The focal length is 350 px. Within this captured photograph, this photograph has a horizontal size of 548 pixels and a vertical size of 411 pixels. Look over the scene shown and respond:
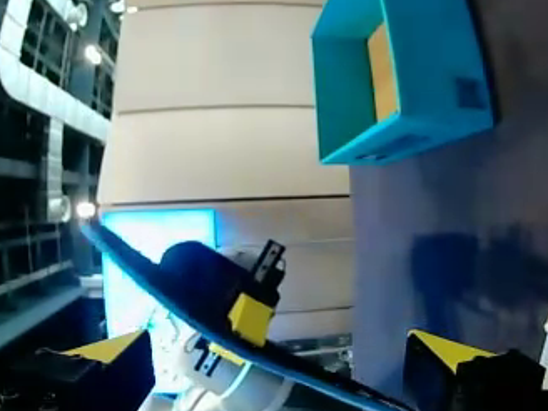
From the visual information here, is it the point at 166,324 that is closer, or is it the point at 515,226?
the point at 515,226

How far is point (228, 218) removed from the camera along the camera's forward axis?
6.420 feet

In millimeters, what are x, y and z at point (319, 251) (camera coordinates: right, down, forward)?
(272, 272, 2062)

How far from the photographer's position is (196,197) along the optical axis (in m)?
1.95

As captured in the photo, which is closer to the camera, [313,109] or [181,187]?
[181,187]

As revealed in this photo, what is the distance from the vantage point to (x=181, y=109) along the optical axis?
7.135 feet

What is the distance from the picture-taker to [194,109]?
2185mm

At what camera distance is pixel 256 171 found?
205.9 centimetres

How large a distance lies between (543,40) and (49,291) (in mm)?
6165

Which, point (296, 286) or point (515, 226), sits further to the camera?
point (296, 286)

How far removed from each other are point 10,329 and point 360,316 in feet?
15.66

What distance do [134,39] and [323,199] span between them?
1.70 metres

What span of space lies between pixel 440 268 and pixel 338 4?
50.5 centimetres

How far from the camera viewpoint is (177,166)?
201.6 centimetres

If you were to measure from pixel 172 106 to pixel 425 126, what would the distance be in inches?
80.64

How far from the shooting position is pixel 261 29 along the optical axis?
2242 millimetres

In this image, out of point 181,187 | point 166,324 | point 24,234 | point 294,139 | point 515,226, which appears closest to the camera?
point 515,226

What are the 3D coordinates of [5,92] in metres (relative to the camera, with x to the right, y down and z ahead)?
(-3.405, -1.436, 3.340)

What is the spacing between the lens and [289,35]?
2.27 m

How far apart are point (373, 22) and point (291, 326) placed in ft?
6.66

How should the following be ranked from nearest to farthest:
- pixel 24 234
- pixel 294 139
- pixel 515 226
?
pixel 515 226, pixel 294 139, pixel 24 234

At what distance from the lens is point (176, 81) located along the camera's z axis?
85.50 inches

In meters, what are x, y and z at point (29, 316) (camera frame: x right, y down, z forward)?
(-3.526, 1.583, 3.983)
